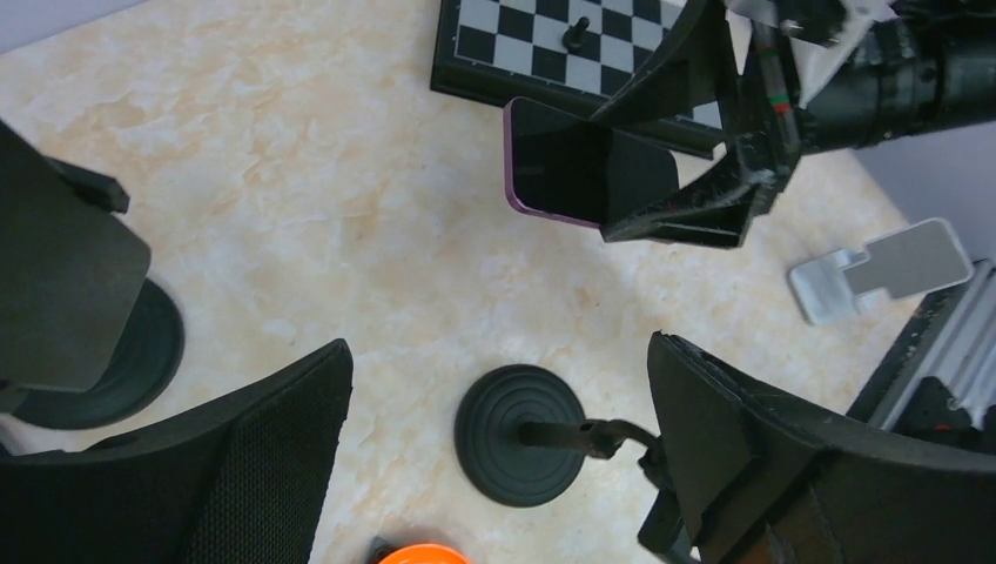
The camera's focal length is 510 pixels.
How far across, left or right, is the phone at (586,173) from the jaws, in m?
Right: 0.049 meters

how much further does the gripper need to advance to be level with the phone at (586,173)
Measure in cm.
Approximately 17.2 centimeters

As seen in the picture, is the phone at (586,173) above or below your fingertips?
Above

